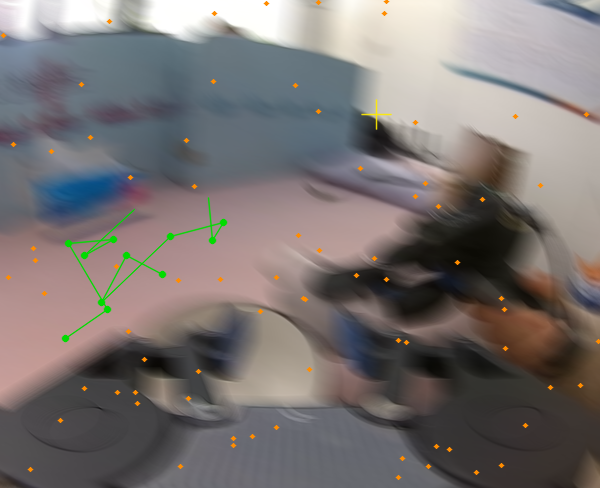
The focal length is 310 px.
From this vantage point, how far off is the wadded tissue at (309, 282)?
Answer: ~0.18 m
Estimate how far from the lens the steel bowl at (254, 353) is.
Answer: ~0.20 m
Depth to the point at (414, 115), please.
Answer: ~1.99 m
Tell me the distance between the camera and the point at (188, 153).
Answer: ~0.50 m
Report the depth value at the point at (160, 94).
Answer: ~0.47 m
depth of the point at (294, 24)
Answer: ~1.87 m
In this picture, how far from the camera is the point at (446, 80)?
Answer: ~1.78 m
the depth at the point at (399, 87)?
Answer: ~2.00 m
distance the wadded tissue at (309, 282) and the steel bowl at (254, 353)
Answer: ~0.06 m
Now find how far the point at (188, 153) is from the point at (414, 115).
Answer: ~1.95 m
